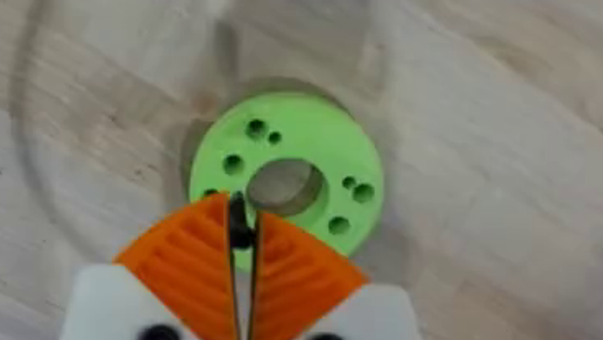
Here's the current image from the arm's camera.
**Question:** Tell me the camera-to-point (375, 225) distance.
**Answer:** 308 millimetres

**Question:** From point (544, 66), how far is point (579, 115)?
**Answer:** 31 millimetres

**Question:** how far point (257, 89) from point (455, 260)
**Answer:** 137 millimetres

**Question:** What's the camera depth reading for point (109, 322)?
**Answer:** 141 millimetres

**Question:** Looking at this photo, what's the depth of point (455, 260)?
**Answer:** 321 millimetres

